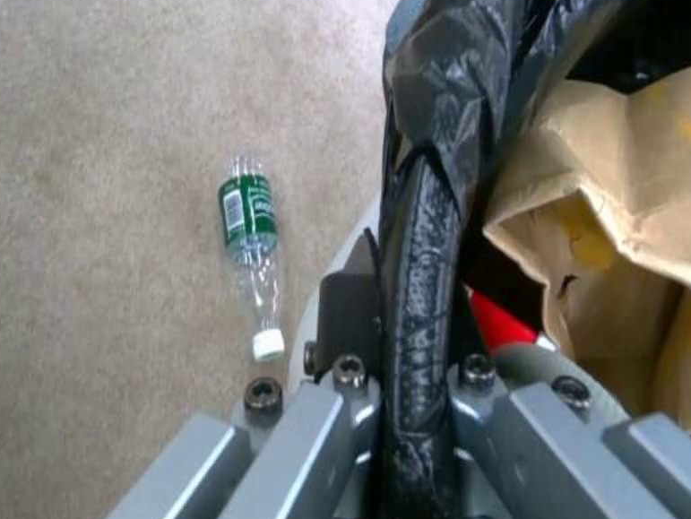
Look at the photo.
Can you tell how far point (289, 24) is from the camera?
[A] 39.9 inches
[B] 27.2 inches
B

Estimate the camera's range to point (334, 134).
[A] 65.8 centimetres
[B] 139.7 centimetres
A

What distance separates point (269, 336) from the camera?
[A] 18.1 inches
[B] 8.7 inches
A

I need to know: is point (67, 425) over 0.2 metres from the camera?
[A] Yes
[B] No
A

